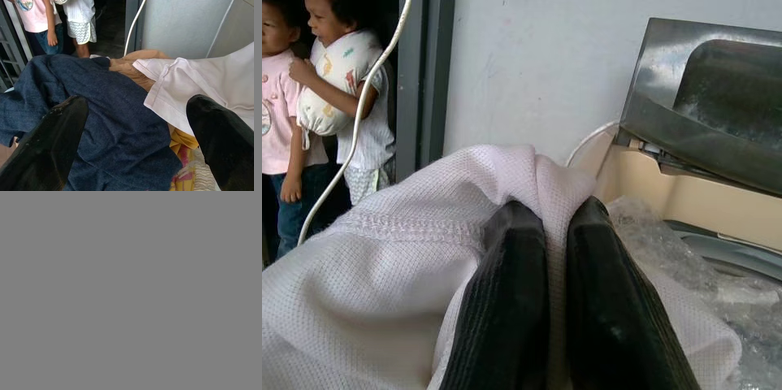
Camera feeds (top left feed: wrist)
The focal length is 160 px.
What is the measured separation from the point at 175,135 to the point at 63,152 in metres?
0.17

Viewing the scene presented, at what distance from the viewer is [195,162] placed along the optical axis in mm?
240

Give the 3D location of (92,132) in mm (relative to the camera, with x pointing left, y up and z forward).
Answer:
(38, -38, 170)

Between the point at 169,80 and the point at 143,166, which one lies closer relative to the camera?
the point at 143,166

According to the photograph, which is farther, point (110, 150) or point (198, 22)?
point (198, 22)

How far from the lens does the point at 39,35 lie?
101.6 cm

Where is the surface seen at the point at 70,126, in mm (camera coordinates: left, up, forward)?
(27, -14, 75)

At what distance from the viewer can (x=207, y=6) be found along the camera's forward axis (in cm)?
70.3

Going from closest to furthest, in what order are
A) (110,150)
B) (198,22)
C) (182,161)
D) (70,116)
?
(70,116) → (110,150) → (182,161) → (198,22)

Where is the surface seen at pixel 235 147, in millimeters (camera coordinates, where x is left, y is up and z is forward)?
(-40, -20, 62)

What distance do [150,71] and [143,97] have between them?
7.3 centimetres

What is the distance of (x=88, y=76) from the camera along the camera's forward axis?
0.681 feet

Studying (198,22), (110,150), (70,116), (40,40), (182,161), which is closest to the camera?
(70,116)

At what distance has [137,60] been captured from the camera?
28.0 centimetres

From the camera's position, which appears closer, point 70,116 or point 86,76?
point 70,116

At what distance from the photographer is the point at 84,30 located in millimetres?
1186

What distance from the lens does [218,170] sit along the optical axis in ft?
0.23

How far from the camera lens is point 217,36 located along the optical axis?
72.6 cm

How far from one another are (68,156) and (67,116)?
17 mm

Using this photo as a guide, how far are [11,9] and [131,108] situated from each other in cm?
112.9

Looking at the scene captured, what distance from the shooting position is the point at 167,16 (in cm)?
75.7

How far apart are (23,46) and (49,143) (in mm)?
1187

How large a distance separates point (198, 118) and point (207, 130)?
0.035 feet
